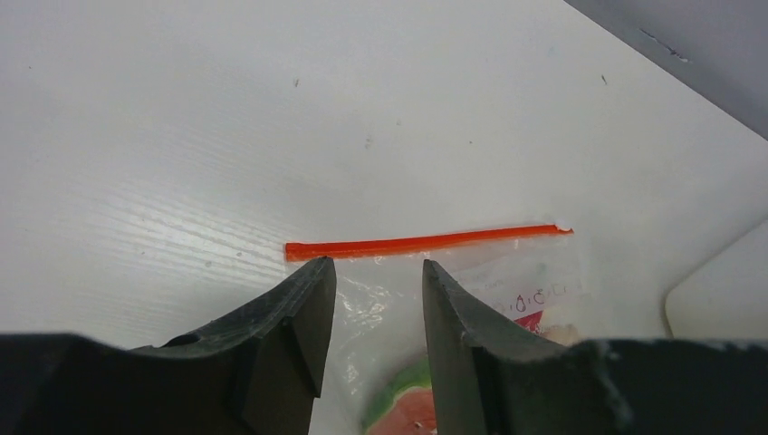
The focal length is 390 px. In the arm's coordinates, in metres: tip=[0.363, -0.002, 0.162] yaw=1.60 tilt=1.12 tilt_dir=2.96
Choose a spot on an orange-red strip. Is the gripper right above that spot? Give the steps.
Orange-red strip: pixel (371, 248)
Going straight down, the gripper lands at: (300, 279)
Error right in the image ≈ 0.056 m
Error up in the image ≈ 0.025 m
Image right, in the arm's axes = (cos(yaw), sin(yaw)) = (cos(1.60), sin(1.60)) = (-0.029, 1.000)
Image up, in the arm's axes = (-sin(yaw), cos(yaw)) = (-1.000, -0.029)
Move = error right × image right + error up × image up = 0.056 × (-0.029, 1.000) + 0.025 × (-1.000, -0.029) = (-0.027, 0.055) m
Target = tip + move = (0.363, -0.002) + (-0.027, 0.055) = (0.336, 0.053) m
Length of the move = √((-0.027)² + 0.055²) = 0.061 m
Lined up (within 0.02 m)? 0.061 ≥ 0.02, so no
